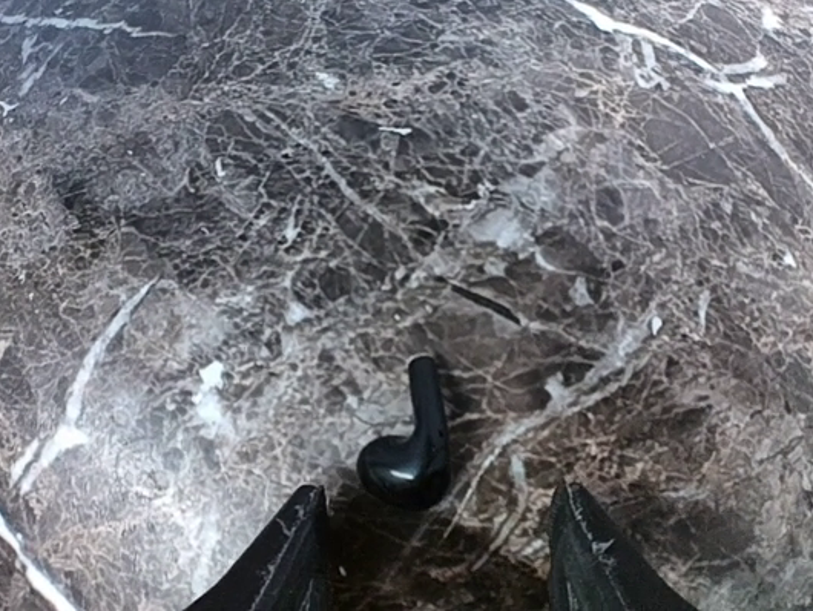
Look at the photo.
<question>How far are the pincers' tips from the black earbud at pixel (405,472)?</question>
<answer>0.4 in</answer>
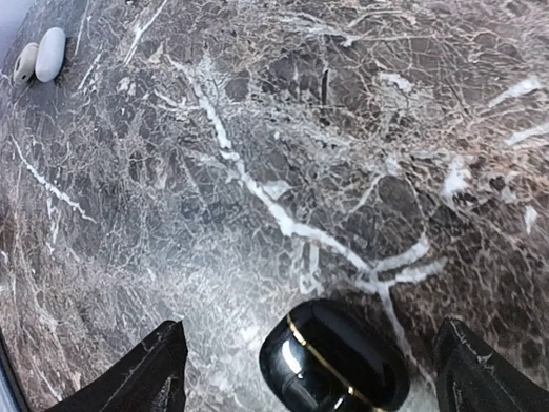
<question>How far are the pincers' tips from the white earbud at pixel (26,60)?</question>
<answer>17.7 in</answer>
